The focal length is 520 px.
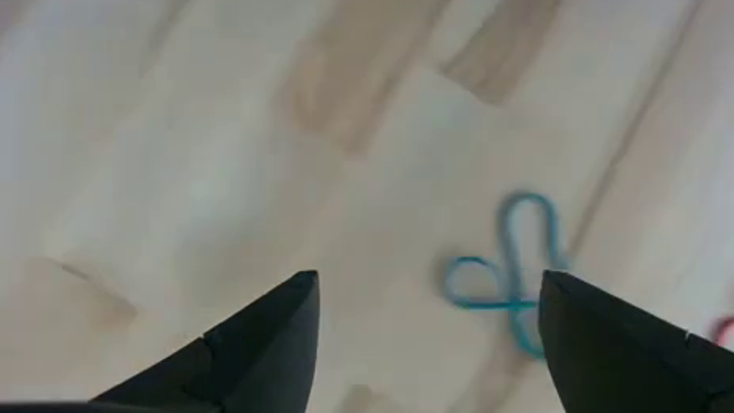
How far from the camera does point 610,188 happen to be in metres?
0.226

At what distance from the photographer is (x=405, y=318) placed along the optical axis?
0.216 meters

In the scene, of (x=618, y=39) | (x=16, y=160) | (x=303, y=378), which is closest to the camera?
(x=303, y=378)

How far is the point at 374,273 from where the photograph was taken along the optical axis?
21.4 centimetres

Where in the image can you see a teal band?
(508,275)

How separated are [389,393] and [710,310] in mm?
156

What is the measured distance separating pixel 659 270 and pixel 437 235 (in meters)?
0.107

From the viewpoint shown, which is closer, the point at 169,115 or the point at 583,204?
the point at 169,115

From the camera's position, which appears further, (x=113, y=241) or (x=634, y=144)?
(x=634, y=144)

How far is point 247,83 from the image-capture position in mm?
206

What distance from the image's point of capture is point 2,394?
198mm

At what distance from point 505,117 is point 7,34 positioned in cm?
19.4

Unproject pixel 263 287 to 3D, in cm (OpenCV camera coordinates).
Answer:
(-4.1, 3.2, 20.9)

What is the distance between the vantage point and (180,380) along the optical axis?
0.206 feet

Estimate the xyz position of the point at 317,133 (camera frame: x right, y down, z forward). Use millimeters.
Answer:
(-20, -29, 210)

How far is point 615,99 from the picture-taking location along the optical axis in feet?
0.739

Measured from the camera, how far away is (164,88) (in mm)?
202

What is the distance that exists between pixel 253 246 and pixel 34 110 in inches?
3.72
